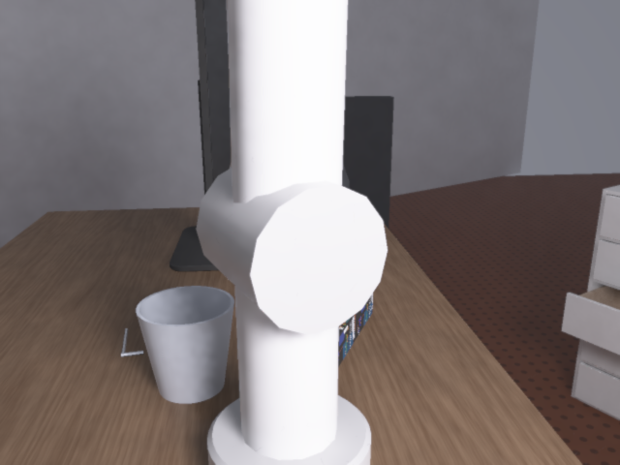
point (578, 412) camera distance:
179.6cm
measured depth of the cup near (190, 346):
50.4cm
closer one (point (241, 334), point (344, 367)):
point (241, 334)
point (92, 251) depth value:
95.4cm
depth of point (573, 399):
186.2cm
